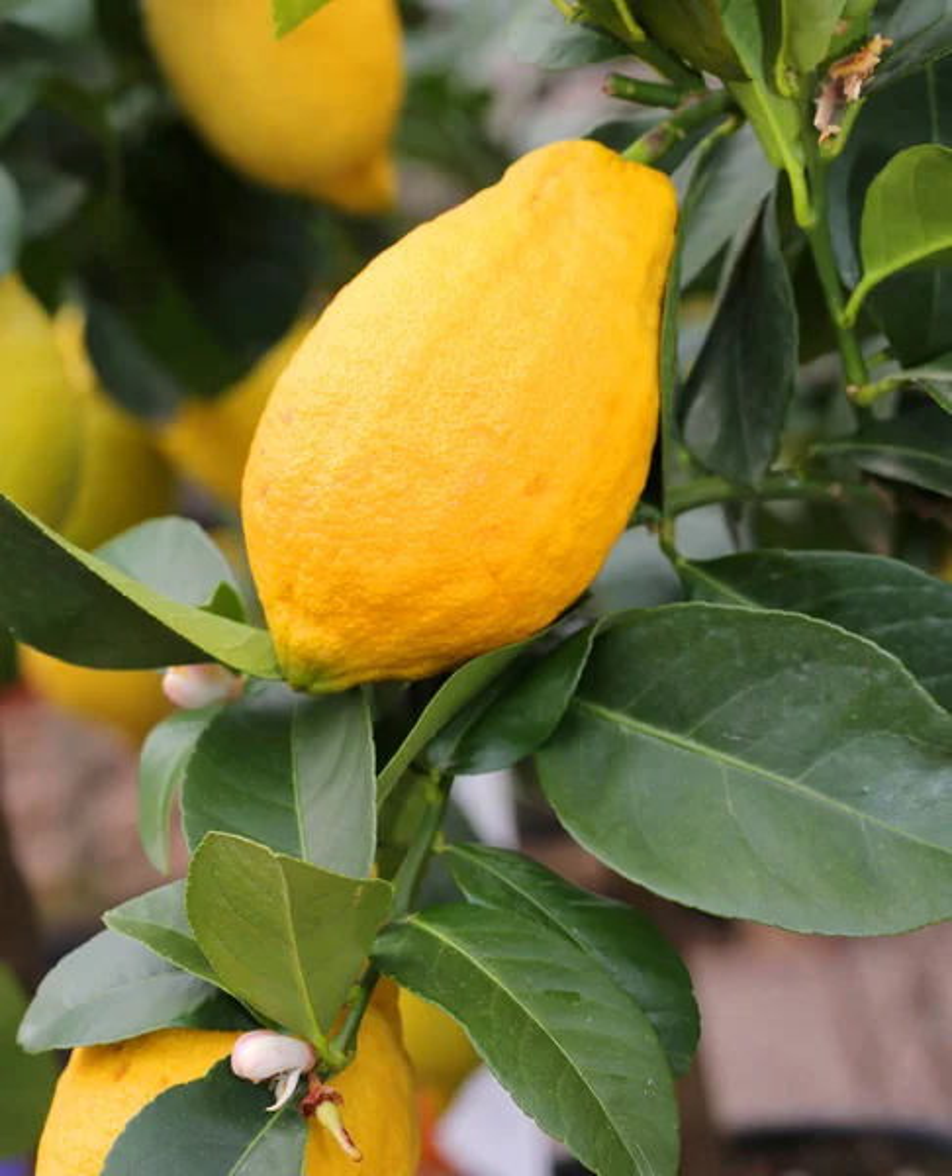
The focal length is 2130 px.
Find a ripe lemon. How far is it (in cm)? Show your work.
Position in the image: (463, 424)
Opposite edges: (298, 686), (631, 165)
Size in the image = √((631 - 298)² + (686 - 165)²) = 618 px
Physical size ≈ 9.2 cm
Distance from the camera = focal length × physical size / size in the image = 2130 × 9.2 / 618 = 31.7 cm
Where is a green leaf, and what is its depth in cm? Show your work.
Position in the image: (745, 363)
Opposite edges: (727, 479), (772, 202)
Size in the image = √((772 - 727)² + (479 - 202)²) = 281 px
Physical size ≈ 4.7 cm
Distance from the camera = focal length × physical size / size in the image = 2130 × 4.7 / 281 = 35.6 cm
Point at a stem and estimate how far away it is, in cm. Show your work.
Position in the image: (396, 910)
Opposite edges: (333, 1075), (447, 777)
Size in the image = √((447 - 333)² + (1075 - 777)²) = 319 px
Physical size ≈ 5.2 cm
Distance from the camera = focal length × physical size / size in the image = 2130 × 5.2 / 319 = 34.7 cm
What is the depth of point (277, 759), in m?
0.338
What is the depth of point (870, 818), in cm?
30.7
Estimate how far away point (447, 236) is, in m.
0.321
